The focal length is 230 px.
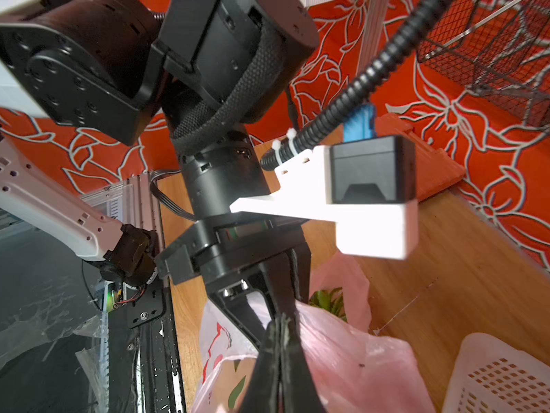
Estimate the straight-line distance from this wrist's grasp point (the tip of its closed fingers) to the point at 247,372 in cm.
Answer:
12.7

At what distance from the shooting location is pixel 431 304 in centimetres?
44.5

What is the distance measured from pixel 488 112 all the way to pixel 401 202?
597 millimetres

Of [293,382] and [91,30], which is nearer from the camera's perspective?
[293,382]

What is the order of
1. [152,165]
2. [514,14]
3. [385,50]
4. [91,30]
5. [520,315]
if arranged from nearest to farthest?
[385,50] < [91,30] < [514,14] < [520,315] < [152,165]

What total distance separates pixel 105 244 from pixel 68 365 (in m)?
0.25

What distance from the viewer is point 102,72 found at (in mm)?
134

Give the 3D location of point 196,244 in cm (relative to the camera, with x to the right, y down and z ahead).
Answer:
(-4.0, 1.8, 12.1)

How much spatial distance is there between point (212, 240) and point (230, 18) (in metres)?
0.10

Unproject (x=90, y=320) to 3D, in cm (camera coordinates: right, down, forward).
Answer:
(-37.3, 21.4, 48.2)

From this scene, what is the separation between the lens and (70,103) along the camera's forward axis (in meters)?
0.15

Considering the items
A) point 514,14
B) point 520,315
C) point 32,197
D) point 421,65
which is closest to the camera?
point 32,197

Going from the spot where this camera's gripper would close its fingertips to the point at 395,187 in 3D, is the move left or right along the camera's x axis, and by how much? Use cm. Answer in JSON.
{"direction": "right", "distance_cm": 4.4}

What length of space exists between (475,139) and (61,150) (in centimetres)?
100.3

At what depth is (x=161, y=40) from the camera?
0.13 m

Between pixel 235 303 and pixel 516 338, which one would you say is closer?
pixel 235 303

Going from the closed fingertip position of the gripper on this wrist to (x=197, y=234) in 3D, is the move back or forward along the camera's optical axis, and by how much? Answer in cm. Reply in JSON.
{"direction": "forward", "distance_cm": 2.2}

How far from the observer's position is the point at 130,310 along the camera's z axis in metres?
0.48

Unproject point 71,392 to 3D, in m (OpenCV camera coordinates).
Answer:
(-0.353, 0.302, 0.418)

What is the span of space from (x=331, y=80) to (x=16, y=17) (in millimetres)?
757

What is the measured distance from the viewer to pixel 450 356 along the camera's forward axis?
396 millimetres

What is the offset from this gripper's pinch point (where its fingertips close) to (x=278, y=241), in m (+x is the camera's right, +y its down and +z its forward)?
(-0.001, -0.028, 0.051)

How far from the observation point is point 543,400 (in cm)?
33.6

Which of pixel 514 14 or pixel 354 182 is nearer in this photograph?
pixel 354 182

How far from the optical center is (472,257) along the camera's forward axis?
0.49m

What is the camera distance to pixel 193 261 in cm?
12.6

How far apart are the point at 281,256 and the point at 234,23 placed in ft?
0.40
